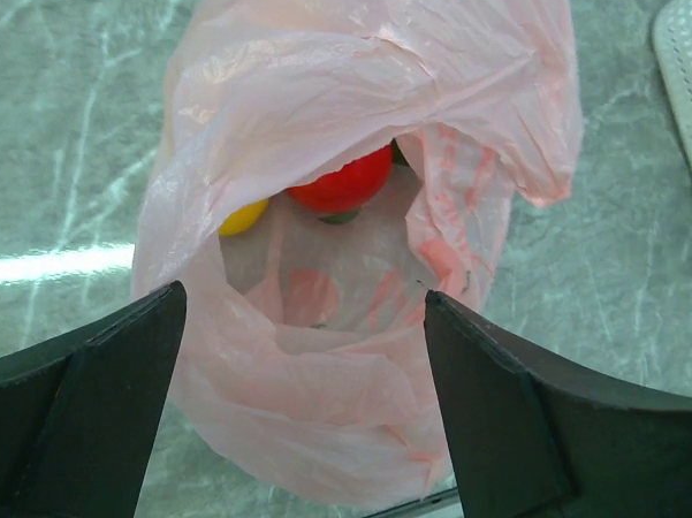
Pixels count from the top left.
To get to the yellow fruit near [245, 218], what vertical direction in the photo does the plastic bag near [480, 83] need to move in?
Answer:
Down.
i'm wondering: would 7 centimetres forward leave the fingertips short of the yellow fruit near [245, 218]?
Answer:
Yes.
Moving the plastic bag near [480, 83] toward the yellow fruit near [245, 218]: is that a move to the left or to the right in this view?
Answer:
Left.
